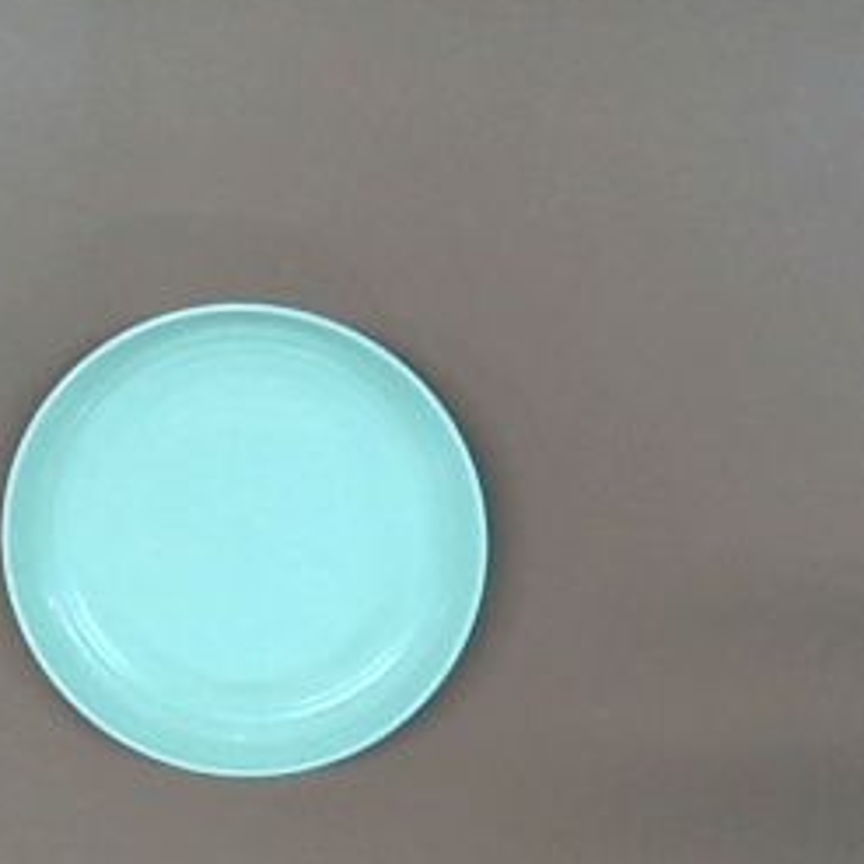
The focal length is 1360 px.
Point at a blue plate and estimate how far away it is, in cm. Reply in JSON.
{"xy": [243, 526], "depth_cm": 57.3}
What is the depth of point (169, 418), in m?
0.562
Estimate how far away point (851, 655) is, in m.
0.585
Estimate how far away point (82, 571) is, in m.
0.575
